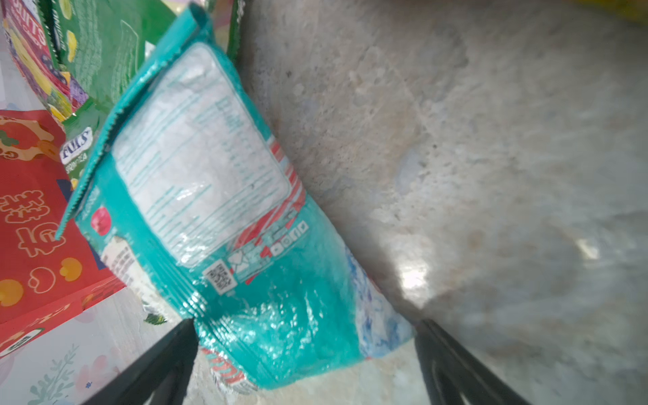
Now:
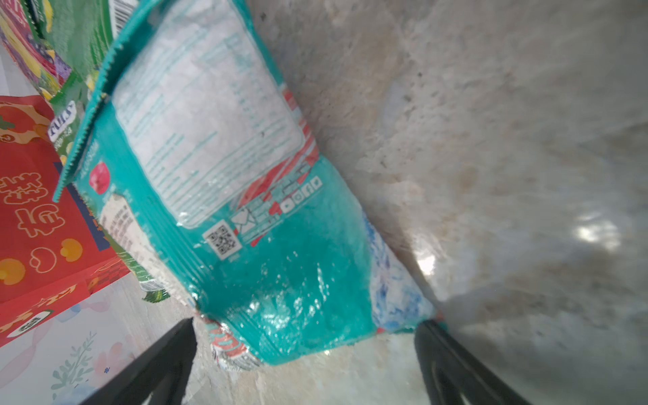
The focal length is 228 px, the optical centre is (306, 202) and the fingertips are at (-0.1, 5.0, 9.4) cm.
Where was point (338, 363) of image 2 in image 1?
[343, 393]
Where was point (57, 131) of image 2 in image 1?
[70, 154]
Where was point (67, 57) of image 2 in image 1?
[90, 89]
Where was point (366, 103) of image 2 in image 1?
[384, 162]
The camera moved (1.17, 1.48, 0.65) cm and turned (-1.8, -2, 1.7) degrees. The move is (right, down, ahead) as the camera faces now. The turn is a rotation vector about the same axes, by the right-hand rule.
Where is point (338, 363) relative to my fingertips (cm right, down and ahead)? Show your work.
Same point in image 1: (343, 393)
Lens distortion: small
Corrected for the turn = (343, 393) rotated by (1.8, 2, -1.7) degrees = (356, 381)
Parallax in x = 356 - 338 = 18 px
Pixels from centre = 356 - 306 = 50 px
Depth = (focal length * move right - pixels from centre * move ahead) / parallax = (228 * 1.17 - 50 * 0.65) / 18 = (266.76 - 32.5) / 18 = 234.26 / 18 = 13.0 cm
Right of the camera: about 1.9 cm
Down from the camera: about 8.6 cm
From the fingertips = (right, down, depth) - fingertips = (1.9, 8.6, 13.0) - (-0.1, 5.0, 9.4) = (2.0, 3.6, 3.6) cm
Would the fingertips close on that exact spot? no
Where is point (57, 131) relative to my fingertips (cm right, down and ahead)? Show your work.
Same point in image 1: (70, 154)
Lens distortion: small
Corrected for the turn = (70, 154) rotated by (1.8, 2, -1.7) degrees = (83, 155)
Parallax in x = 83 - 57 = 26 px
Pixels from centre = 83 - 306 = -223 px
Depth = (focal length * move right - pixels from centre * move ahead) / parallax = (228 * 1.17 - (-223) * 0.65) / 26 = (266.76 - (-144.95)) / 26 = 411.71 / 26 = 15.8 cm
Right of the camera: about -17.3 cm
Down from the camera: about -4.7 cm
From the fingertips = (right, down, depth) - fingertips = (-17.3, -4.7, 15.8) - (-0.1, 5.0, 9.4) = (-17.2, -9.7, 6.4) cm
Would the fingertips close on that exact spot? no
